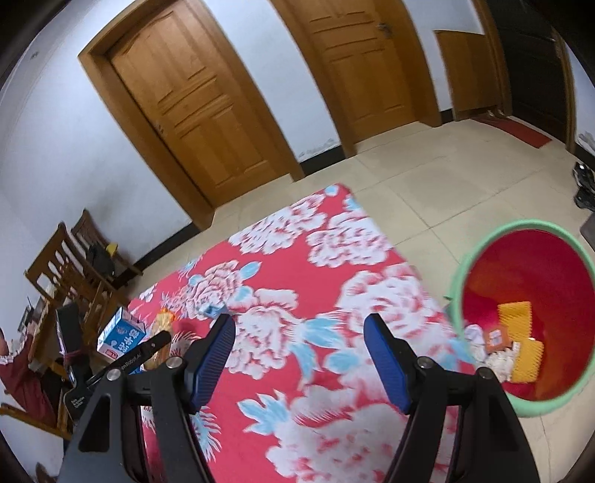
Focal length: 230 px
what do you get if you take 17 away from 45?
45 minus 17 is 28.

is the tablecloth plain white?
no, it's red with flowers

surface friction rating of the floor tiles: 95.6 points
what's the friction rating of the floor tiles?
95.6 points

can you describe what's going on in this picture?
it's a tiled room seen at a tilt, with a gripper's dark jaws reaching over a table covered in a red cloth with big pale flowers. a red tub with a green rim sits to the right with some yellow-orange items inside. wooden doors line the white wall at the back, and there are wooden chairs on the left.

What's the camera's distance to point (244, 256) (m)? Answer in JSON.
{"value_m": 0.369}

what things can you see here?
flowery tablecloth, tub, wooden doors, chairs, red doormat, gripper jaws

